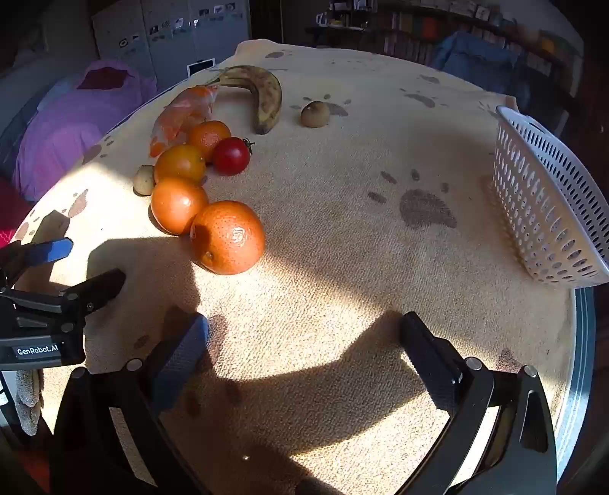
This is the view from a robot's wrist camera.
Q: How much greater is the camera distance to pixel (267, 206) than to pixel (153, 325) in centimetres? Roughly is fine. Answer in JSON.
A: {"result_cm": 5}
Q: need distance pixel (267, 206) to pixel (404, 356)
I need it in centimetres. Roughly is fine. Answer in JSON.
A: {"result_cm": 12}
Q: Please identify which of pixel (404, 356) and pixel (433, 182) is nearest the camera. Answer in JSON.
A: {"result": "pixel (404, 356)"}
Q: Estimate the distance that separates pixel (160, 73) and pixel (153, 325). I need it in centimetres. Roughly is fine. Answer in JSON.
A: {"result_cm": 403}
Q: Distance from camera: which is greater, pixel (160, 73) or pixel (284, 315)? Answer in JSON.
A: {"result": "pixel (160, 73)"}
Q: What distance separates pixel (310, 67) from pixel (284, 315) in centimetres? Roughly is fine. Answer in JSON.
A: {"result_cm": 40}
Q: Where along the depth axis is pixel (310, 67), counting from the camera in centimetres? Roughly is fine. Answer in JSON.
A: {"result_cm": 32}
